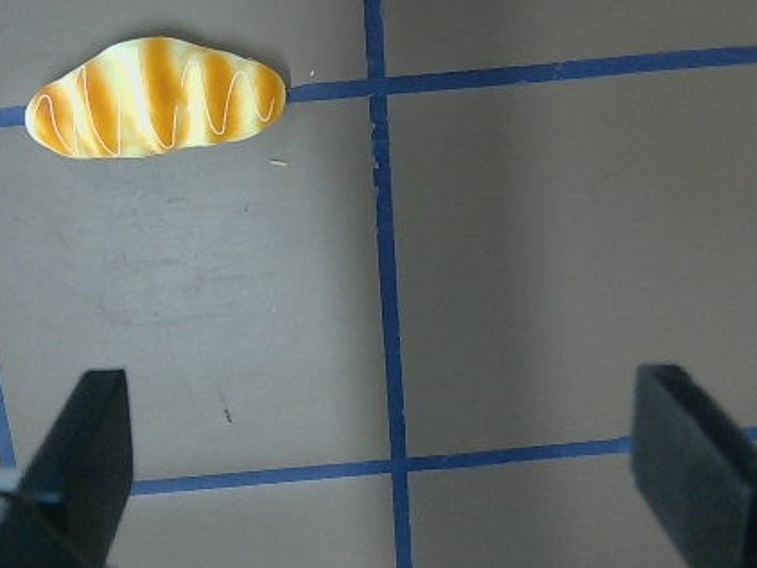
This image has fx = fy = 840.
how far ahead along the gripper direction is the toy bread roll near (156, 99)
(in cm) 28 cm
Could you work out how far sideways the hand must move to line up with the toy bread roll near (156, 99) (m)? left: 0.10 m
